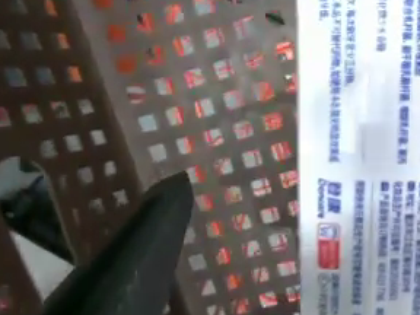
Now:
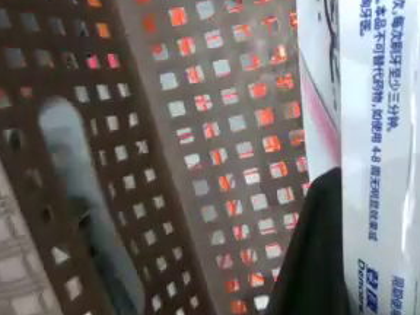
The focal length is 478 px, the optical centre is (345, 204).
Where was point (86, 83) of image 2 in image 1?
[53, 136]
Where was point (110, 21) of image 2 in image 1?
[81, 63]
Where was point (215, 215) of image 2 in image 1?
[203, 260]
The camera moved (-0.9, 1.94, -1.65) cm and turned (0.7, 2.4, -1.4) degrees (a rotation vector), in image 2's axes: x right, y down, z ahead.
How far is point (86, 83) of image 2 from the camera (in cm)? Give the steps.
In image 1: (53, 136)
Lens distortion: small
With the camera's turn undone = (53, 136) rotated by (-0.7, -2.4, 1.4) degrees = (27, 133)
Parallax in x = 27 - 86 = -59 px
Pixels from centre = 27 - 345 = -318 px
Depth = (focal length × move right - pixels from centre × move ahead) / parallax = (478 × (-0.9) - (-318) × (-1.65)) / (-59) = (-430.2 - 524.7) / (-59) = -954.9 / (-59) = 16.2 cm
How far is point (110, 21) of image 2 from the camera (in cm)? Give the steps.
In image 1: (81, 63)
Lens distortion: small
With the camera's turn undone = (81, 63) rotated by (-0.7, -2.4, 1.4) degrees = (59, 59)
Parallax in x = 59 - 110 = -51 px
Pixels from centre = 59 - 345 = -286 px
Depth = (focal length × move right - pixels from centre × move ahead) / parallax = (478 × (-0.9) - (-286) × (-1.65)) / (-51) = (-430.2 - 471.9) / (-51) = -902.1 / (-51) = 17.7 cm
